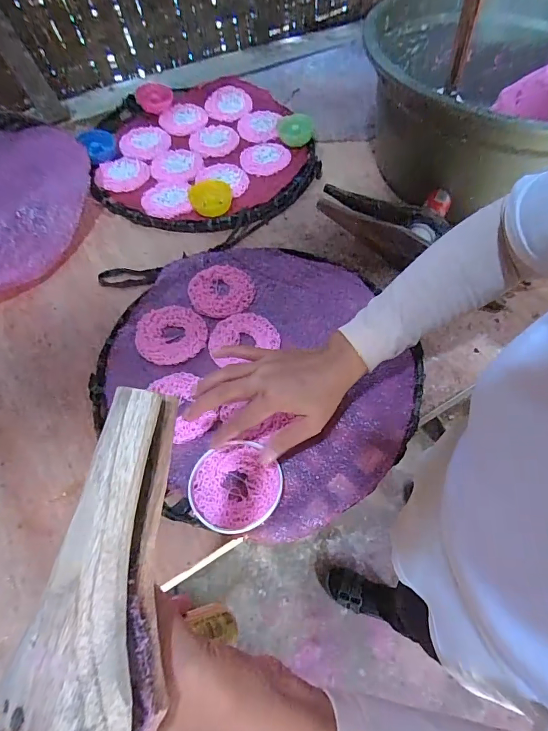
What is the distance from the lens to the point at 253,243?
1.835ft

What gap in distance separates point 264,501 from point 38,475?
23.3 cm

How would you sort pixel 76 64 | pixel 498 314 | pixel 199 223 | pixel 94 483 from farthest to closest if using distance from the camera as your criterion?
pixel 76 64, pixel 199 223, pixel 498 314, pixel 94 483

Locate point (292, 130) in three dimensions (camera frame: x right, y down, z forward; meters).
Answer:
(0.036, -0.375, 0.647)

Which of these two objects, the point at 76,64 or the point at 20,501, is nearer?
the point at 20,501

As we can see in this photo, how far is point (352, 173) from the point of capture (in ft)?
2.12

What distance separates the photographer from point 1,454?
0.44 m

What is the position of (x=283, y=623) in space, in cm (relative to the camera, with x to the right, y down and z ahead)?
(3.7, 72.8, 109.7)

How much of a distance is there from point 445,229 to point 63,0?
2.570 ft

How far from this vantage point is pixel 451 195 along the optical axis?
0.51 meters

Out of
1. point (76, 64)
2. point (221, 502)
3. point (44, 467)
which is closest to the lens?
point (221, 502)

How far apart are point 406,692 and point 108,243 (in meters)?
1.28

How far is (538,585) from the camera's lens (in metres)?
0.21

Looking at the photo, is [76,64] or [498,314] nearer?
[498,314]

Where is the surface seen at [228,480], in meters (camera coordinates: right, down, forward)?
(-0.041, 0.114, 0.394)

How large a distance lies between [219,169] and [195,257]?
7.61 inches

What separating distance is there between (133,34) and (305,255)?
2.107 feet

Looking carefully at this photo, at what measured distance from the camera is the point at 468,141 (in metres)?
0.46

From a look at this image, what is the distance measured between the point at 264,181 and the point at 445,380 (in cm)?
41.3

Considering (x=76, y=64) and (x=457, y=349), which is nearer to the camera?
(x=457, y=349)

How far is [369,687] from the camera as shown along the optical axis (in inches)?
40.09

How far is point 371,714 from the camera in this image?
9.01 inches

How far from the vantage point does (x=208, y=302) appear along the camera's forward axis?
0.51 meters
